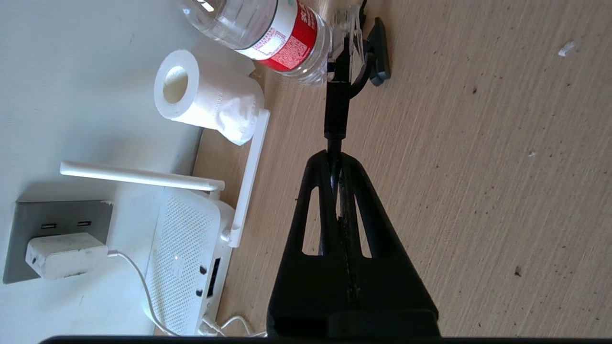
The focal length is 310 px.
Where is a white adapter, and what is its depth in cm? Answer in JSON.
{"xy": [62, 254], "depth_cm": 32.7}
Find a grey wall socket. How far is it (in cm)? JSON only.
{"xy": [28, 225], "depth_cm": 33.1}
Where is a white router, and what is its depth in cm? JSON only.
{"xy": [184, 253], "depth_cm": 43.5}
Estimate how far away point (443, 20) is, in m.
0.288
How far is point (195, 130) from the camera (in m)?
0.457
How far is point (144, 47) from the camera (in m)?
0.370
